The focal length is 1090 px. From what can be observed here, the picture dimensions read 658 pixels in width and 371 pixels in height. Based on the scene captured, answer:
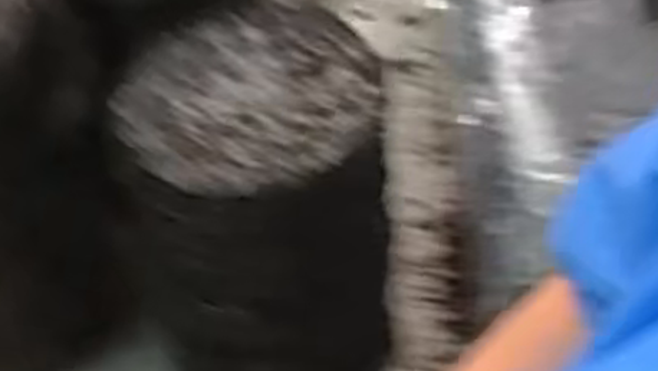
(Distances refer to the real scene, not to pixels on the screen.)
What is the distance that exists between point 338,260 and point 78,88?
0.261m

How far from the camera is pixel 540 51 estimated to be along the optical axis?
1.029m

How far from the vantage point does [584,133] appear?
3.148 feet

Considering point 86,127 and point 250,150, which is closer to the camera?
point 250,150

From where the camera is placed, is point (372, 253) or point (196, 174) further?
point (372, 253)

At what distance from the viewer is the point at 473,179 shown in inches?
43.57

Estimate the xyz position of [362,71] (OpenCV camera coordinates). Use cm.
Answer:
(2.4, -8.2, 78.8)

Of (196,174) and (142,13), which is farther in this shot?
(142,13)

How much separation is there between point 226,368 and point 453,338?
21.3 centimetres

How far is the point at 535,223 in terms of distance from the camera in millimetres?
902

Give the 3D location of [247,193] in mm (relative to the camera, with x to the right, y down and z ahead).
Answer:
(-54, 5, 725)

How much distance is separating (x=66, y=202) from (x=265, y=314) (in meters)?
0.181

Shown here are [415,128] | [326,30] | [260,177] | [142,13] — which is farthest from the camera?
[415,128]

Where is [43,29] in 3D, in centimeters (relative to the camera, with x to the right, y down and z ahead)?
(-21.0, -11.5, 79.7)

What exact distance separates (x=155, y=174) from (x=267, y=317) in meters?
0.146

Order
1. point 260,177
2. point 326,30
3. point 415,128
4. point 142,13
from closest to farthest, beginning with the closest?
point 260,177
point 326,30
point 142,13
point 415,128

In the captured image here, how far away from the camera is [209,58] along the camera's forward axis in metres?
0.828

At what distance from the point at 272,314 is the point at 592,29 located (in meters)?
0.456

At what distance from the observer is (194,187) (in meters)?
0.729

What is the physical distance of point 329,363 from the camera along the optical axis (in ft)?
2.842

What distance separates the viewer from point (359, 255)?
0.819 metres

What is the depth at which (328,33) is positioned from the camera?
824 mm

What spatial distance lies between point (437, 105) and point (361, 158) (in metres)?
0.413
